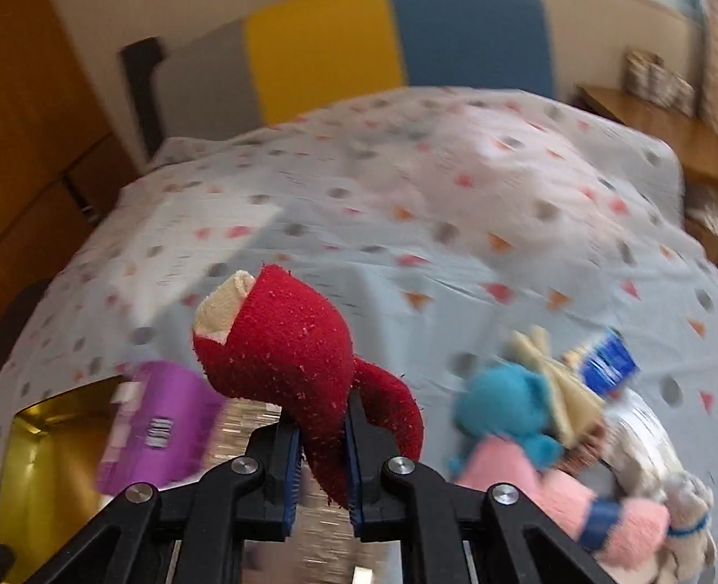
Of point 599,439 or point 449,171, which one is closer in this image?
point 599,439

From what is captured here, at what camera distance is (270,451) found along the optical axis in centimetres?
8.3

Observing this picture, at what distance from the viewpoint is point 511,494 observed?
6.4 cm

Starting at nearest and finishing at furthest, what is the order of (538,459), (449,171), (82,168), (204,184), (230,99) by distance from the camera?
(538,459)
(449,171)
(204,184)
(230,99)
(82,168)

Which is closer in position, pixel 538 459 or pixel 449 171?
pixel 538 459

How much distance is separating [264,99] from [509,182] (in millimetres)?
682

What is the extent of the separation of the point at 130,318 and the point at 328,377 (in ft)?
1.504

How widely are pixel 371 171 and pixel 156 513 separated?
59.4 centimetres

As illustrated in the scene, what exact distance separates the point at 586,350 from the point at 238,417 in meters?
0.296

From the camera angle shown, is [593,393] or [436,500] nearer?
[436,500]

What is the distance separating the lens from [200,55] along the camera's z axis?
0.734 meters

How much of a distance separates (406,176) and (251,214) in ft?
0.841

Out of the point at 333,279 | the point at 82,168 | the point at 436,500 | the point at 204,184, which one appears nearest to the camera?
the point at 436,500

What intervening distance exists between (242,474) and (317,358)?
0.124 feet

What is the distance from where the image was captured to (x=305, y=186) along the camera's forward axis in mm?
588

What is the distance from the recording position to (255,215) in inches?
20.58

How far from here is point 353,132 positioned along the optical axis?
68.7 centimetres

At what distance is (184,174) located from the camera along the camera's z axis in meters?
0.724

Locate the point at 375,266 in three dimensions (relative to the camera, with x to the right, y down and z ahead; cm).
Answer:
(2.0, -2.9, 40.3)

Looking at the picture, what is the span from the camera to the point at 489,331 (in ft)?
1.049

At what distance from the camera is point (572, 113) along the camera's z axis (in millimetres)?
492

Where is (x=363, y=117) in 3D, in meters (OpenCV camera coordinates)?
(0.017, -0.383, 0.690)

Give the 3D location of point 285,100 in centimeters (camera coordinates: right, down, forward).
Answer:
(-17.6, -49.5, 77.2)
